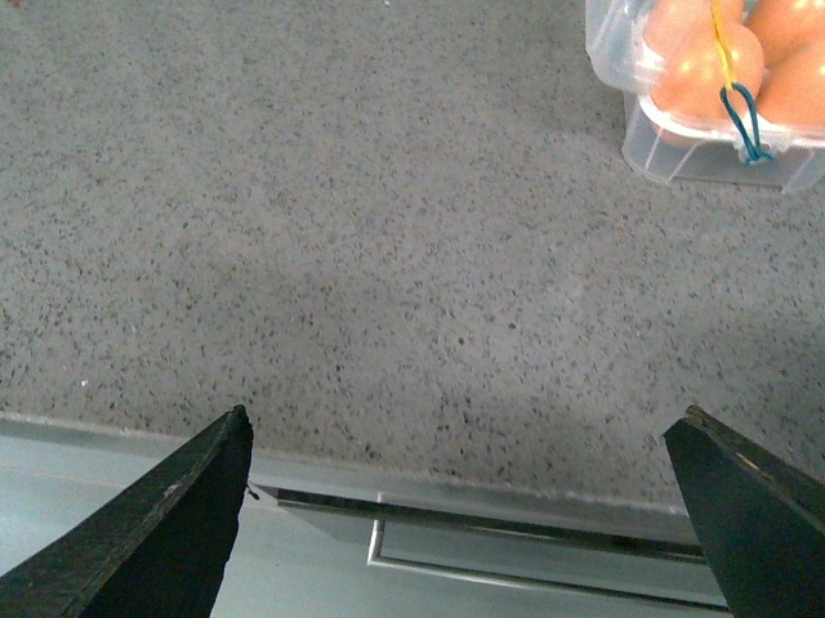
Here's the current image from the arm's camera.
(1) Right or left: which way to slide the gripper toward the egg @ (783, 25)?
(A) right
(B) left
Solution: A
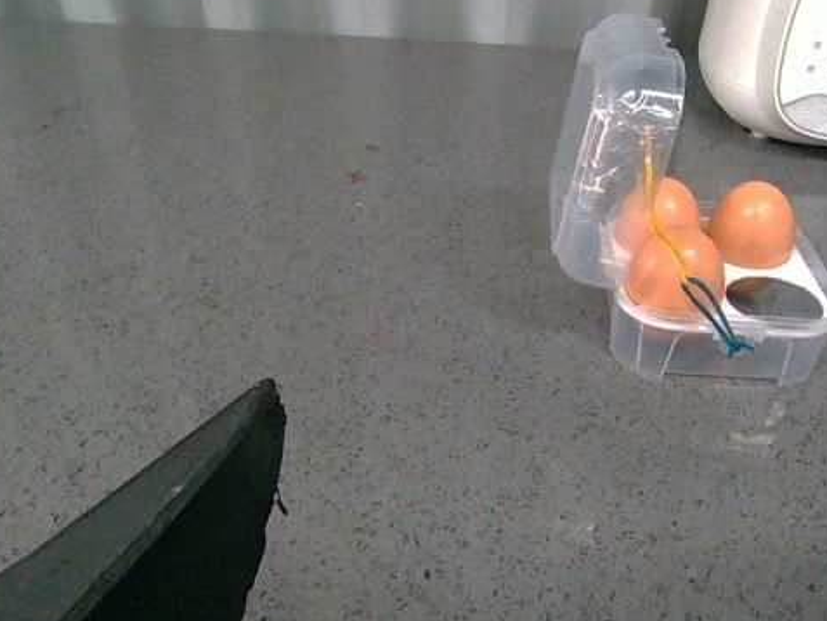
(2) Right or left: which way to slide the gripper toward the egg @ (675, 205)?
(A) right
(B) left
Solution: A
